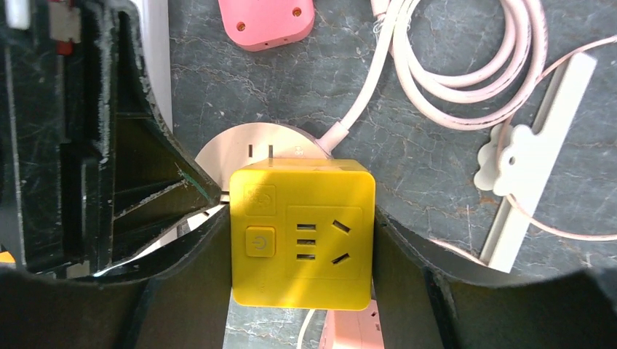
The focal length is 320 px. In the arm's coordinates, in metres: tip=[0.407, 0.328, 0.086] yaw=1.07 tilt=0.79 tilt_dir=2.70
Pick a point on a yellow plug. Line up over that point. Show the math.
Yellow plug: at (300, 199)
Going straight down, the gripper lands at: (303, 210)
Offset right in the image ≈ 0.001 m
Offset up in the image ≈ 0.009 m
Image right, in the arm's axes = (cos(yaw), sin(yaw)) = (cos(1.07), sin(1.07)) = (0.480, 0.877)
Image up, in the arm's axes = (-sin(yaw), cos(yaw)) = (-0.877, 0.480)
Move = offset right * image right + offset up * image up = 0.001 * (0.480, 0.877) + 0.009 * (-0.877, 0.480) = (-0.007, 0.005) m
Goal = tip + move = (0.407, 0.328) + (-0.007, 0.005) = (0.400, 0.333) m
Distance to move = sqrt((-0.007)^2 + 0.005^2) = 0.009 m
Lined up before the move (within 0.02 m)? 0.009 < 0.02, so yes
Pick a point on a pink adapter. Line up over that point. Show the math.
Pink adapter: at (271, 23)
Going straight down, the gripper lands at: (303, 210)
Offset right in the image ≈ -0.024 m
Offset up in the image ≈ 0.106 m
Image right, in the arm's axes = (cos(yaw), sin(yaw)) = (cos(1.07), sin(1.07)) = (0.480, 0.877)
Image up, in the arm's axes = (-sin(yaw), cos(yaw)) = (-0.877, 0.480)
Move = offset right * image right + offset up * image up = -0.024 * (0.480, 0.877) + 0.106 * (-0.877, 0.480) = (-0.104, 0.030) m
Goal = tip + move = (0.407, 0.328) + (-0.104, 0.030) = (0.303, 0.358) m
Distance to move = sqrt((-0.104)^2 + 0.030^2) = 0.108 m
Lined up before the move (within 0.02 m)? 0.108 >= 0.02, so no
